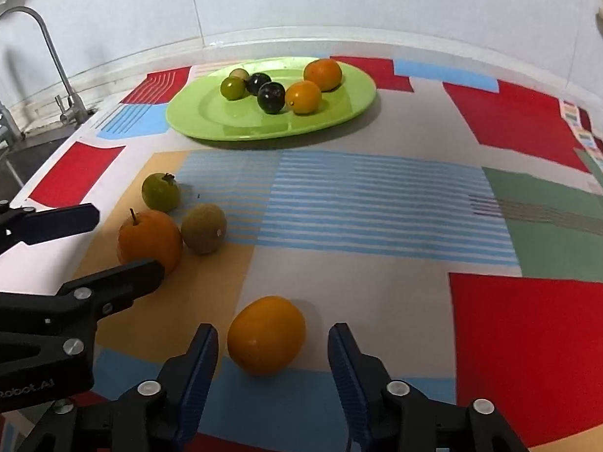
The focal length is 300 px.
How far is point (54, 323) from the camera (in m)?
0.083
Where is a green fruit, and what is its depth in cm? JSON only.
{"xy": [160, 189], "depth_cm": 19.0}
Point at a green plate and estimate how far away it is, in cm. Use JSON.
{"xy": [198, 112], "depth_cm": 28.1}
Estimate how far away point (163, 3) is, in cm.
31.6
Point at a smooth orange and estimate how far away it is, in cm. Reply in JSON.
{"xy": [266, 336], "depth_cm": 11.3}
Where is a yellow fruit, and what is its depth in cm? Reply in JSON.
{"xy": [302, 96], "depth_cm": 24.1}
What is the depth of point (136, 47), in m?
0.383
